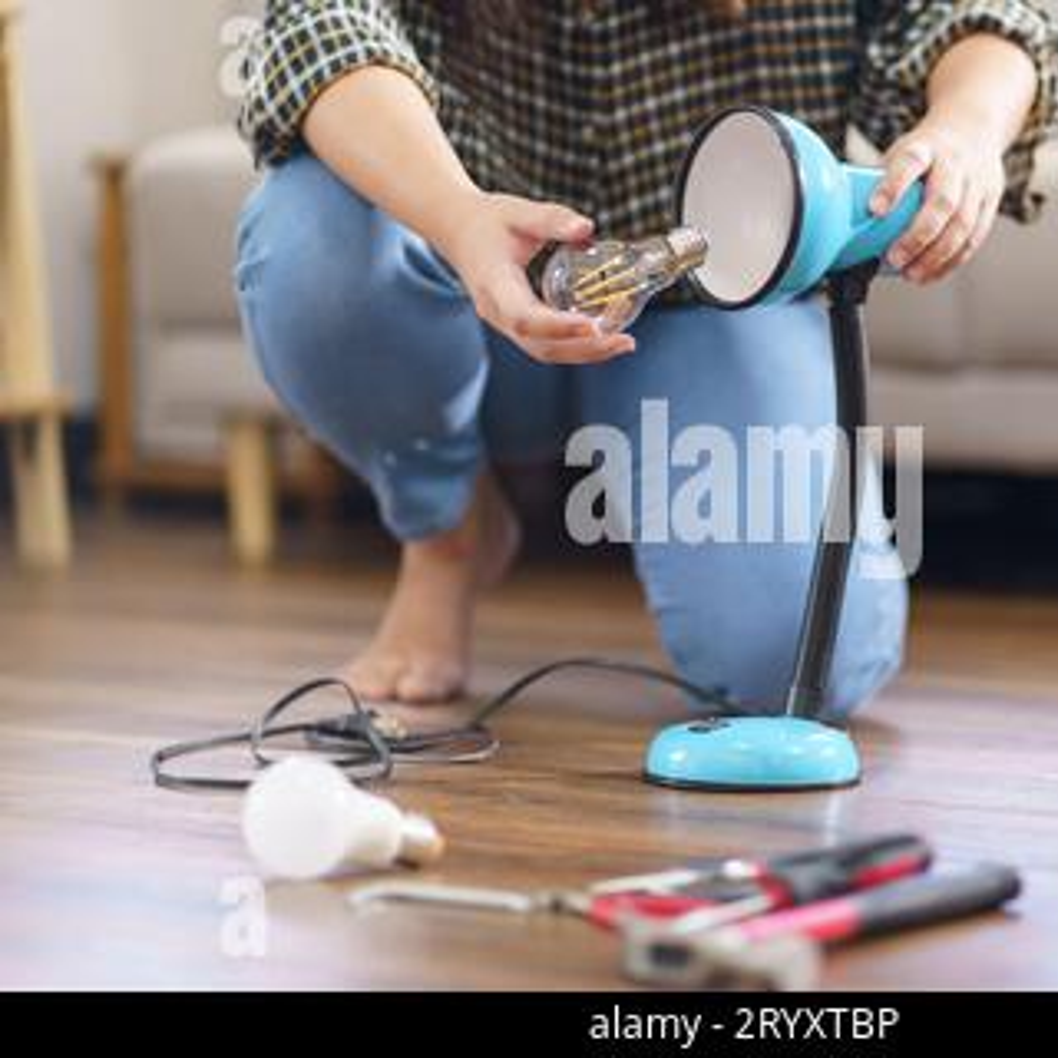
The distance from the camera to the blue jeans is 2.29 m.
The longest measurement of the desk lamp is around 0.33 m.
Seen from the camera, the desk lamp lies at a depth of 1.89 m.
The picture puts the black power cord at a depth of 2.08 m.
